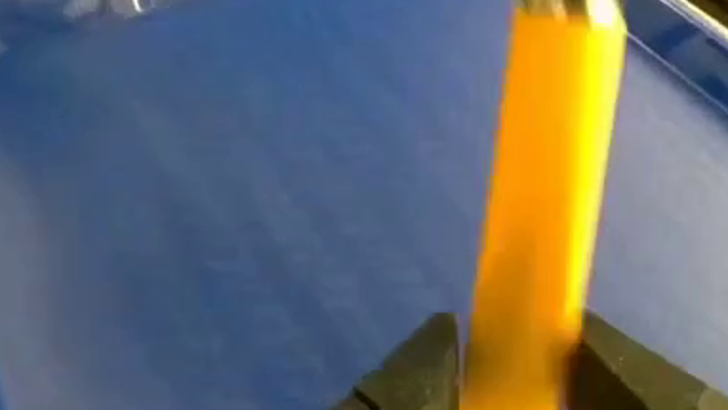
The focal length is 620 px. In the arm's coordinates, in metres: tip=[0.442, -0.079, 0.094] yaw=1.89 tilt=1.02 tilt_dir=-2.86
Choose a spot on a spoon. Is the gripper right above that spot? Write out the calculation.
Spoon: pixel (544, 210)
Spot straight below the gripper: (515, 332)
Error right in the image ≈ 0.001 m
Error up in the image ≈ 0.006 m
Image right, in the arm's axes = (cos(yaw), sin(yaw)) = (cos(1.89), sin(1.89)) = (-0.314, 0.949)
Image up, in the arm's axes = (-sin(yaw), cos(yaw)) = (-0.949, -0.314)
Move = error right * image right + error up * image up = 0.001 * (-0.314, 0.949) + 0.006 * (-0.949, -0.314) = (-0.006, -0.001) m
New position = tip + move = (0.442, -0.079) + (-0.006, -0.001) = (0.436, -0.080) m
Distance to move = sqrt((-0.006)^2 + (-0.001)^2) = 0.006 m
Lined up (within 0.02 m)? 0.006 < 0.02, so yes
